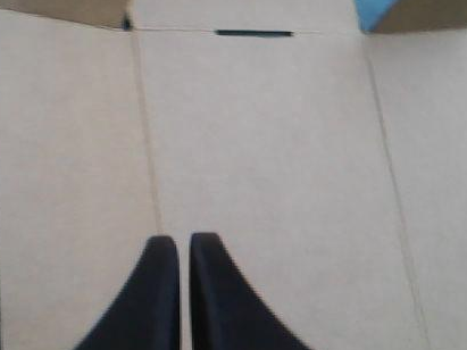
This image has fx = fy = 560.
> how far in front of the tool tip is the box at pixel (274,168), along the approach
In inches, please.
9.5in
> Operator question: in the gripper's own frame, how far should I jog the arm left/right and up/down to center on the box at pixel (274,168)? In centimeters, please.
Right: 6.5cm, down: 8.7cm
